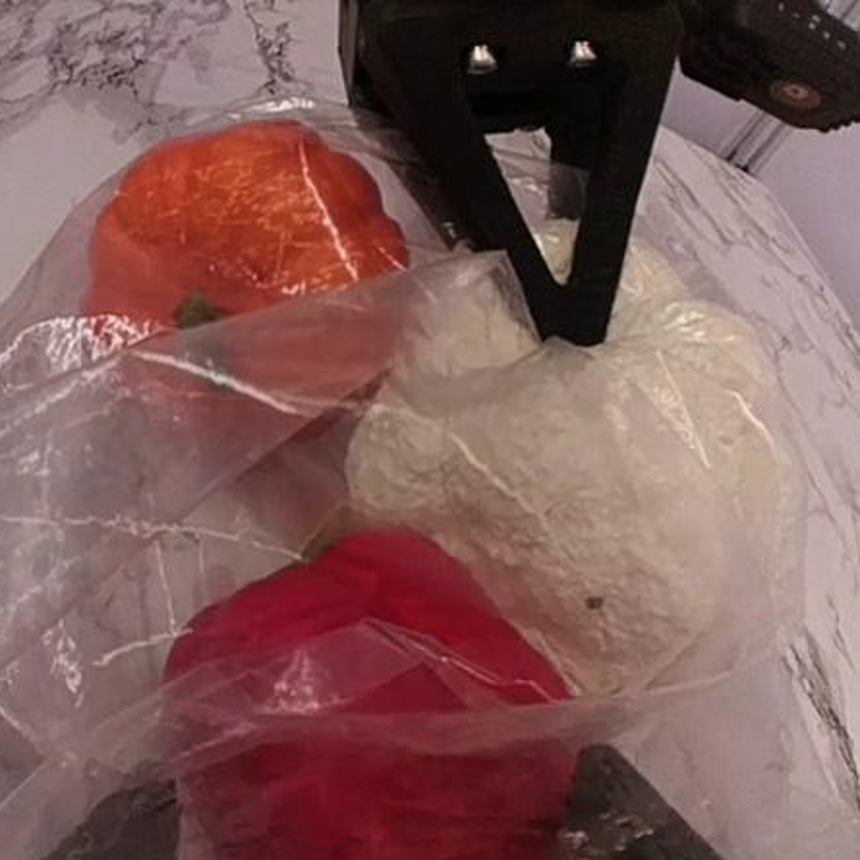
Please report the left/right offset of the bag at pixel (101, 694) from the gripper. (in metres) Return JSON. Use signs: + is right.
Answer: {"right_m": -0.058}
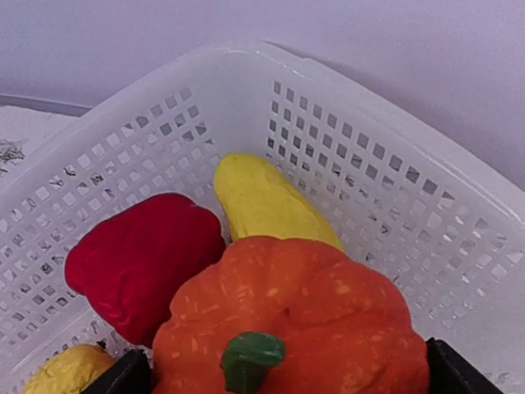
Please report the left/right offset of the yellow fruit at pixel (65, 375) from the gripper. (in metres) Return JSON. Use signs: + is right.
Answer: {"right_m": -0.115}
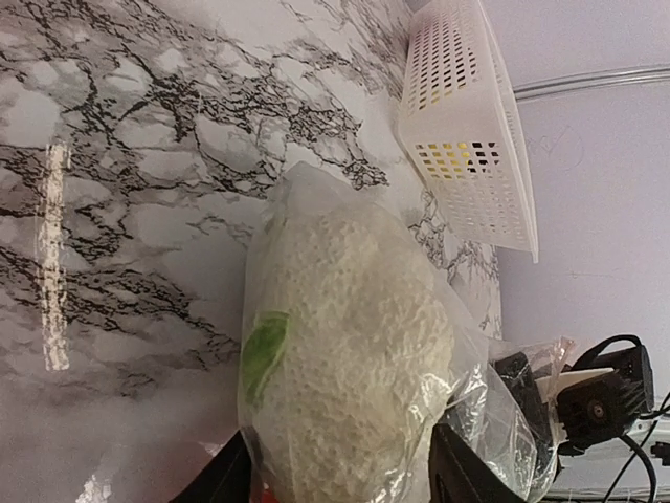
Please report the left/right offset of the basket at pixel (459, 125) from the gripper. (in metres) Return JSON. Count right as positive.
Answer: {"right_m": 0.093}
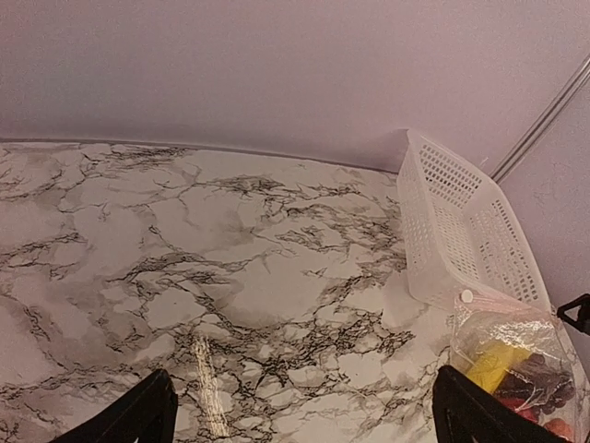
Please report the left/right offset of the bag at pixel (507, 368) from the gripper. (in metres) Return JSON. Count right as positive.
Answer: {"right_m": 0.265}
